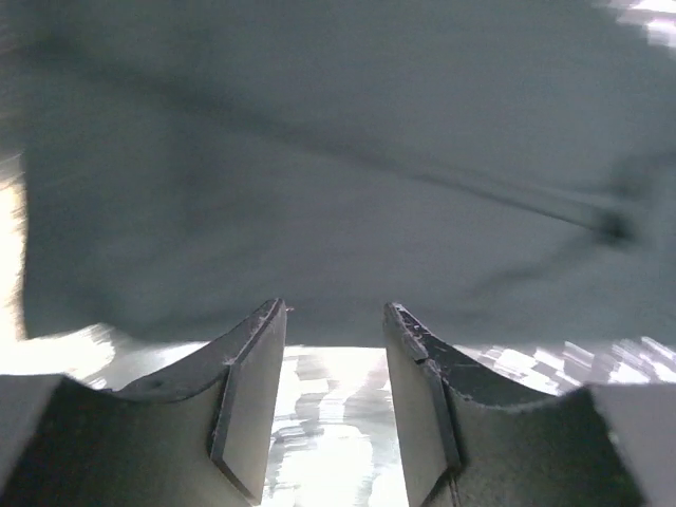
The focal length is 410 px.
Query: Depth to the surface at (556, 48), please. Use a full sentence.
Result: The distance from the camera to the surface at (556, 48) is 28.0 cm.
Query: camera to the surface at (484, 160) distance pls
Use a full sentence.
Result: The range from the camera to the surface at (484, 160) is 27.6 cm.
Query: How far does the surface at (463, 367) lie from the point of view of this shot? Use a full sentence.
Result: The z-distance from the camera to the surface at (463, 367) is 8.4 cm.
Query: Is the surface at (492, 55) more distant from the camera than 14 cm? Yes or no?
Result: Yes.
Query: So how far away from us is the surface at (482, 112) in this picture? Use a full sentence.
Result: The picture puts the surface at (482, 112) at a depth of 26.5 cm.
Query: Please estimate how far the surface at (482, 112) lies from the surface at (465, 33). Reply in plain English.
Result: Straight-line distance, the surface at (482, 112) to the surface at (465, 33): 4.9 cm.
Query: Camera-to-surface at (465, 33) range? Use a full sentence.
Result: The scene depth at the surface at (465, 33) is 24.3 cm.
Query: Please report the distance between the lens and the surface at (274, 163). Use a full sentence.
Result: The surface at (274, 163) has a depth from the camera of 21.2 cm.
